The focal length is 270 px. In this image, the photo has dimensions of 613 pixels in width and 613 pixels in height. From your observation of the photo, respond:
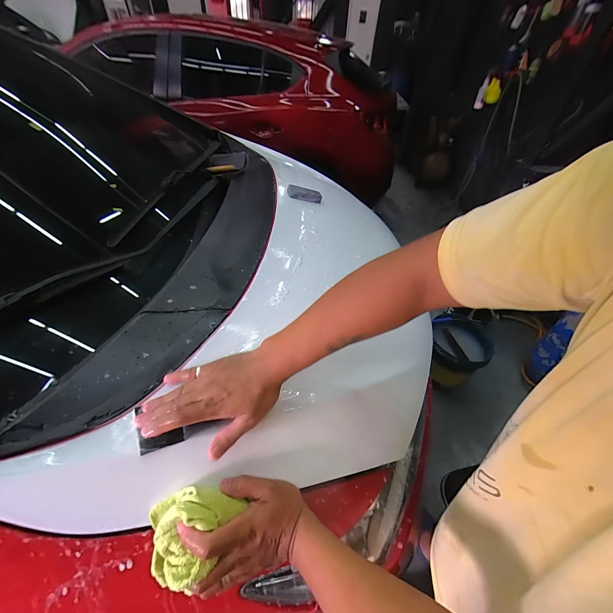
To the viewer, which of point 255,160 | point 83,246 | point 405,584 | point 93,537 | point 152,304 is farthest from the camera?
point 83,246

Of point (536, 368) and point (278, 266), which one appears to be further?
point (536, 368)

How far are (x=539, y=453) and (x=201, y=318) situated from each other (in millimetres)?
463

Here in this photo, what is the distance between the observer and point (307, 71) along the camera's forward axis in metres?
2.249

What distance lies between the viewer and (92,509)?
12.03 inches

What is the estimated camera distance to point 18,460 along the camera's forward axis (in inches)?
11.32

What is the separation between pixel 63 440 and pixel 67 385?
67mm

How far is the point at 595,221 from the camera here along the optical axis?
0.661 feet

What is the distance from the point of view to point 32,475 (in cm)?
28.5

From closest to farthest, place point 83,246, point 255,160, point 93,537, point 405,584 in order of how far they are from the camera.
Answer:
1. point 405,584
2. point 93,537
3. point 255,160
4. point 83,246

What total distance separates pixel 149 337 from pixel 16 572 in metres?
0.278

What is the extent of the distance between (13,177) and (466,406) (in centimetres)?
287.5

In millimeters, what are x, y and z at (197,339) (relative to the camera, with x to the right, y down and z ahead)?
(-178, 54, 435)

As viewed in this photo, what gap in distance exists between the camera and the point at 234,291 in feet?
1.691

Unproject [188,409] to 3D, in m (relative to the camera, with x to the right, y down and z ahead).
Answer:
(-0.144, 0.127, 0.328)

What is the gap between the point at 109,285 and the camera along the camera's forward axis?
1.673 feet

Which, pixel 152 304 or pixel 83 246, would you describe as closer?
pixel 152 304

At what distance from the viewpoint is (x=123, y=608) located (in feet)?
1.068

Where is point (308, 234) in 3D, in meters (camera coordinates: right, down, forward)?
(0.007, -0.196, 0.731)

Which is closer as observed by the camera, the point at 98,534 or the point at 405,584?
the point at 405,584

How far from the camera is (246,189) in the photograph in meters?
0.841

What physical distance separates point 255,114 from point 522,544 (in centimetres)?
283.9

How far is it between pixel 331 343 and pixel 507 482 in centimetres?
23.3
